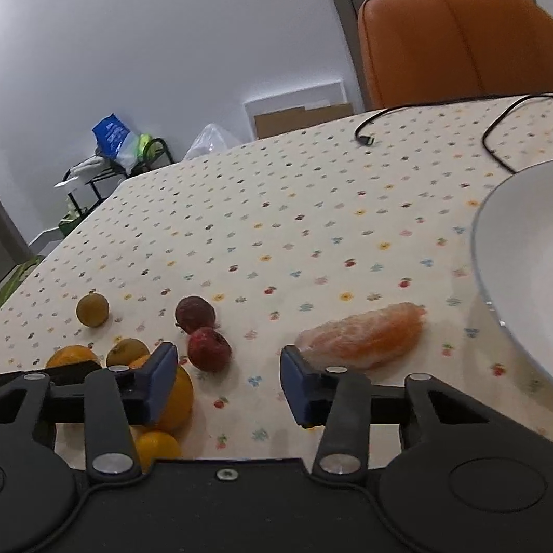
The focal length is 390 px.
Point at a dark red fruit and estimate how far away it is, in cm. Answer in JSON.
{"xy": [194, 313], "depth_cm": 23.9}
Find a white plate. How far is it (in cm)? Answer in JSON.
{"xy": [532, 241], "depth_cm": 17.5}
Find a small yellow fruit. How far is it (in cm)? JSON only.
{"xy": [154, 444], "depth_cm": 16.2}
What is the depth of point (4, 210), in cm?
246.9
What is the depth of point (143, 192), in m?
0.526
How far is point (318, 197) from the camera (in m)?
0.332
